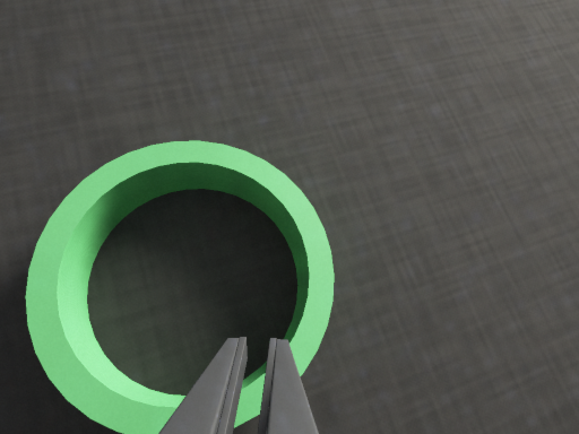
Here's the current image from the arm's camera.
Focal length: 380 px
Distance of the point at (x=170, y=90) from camera < 9 centimeters? Answer in JSON.
Answer:
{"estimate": false}
Need the closer of the point at (x=78, y=165) and the point at (x=394, y=79) to the camera. Answer in JSON.
Answer:
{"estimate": "point at (x=78, y=165)"}
Is the point at (x=242, y=155) less than 6.7 centimeters from the camera? Answer in JSON.
Answer:
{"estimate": false}
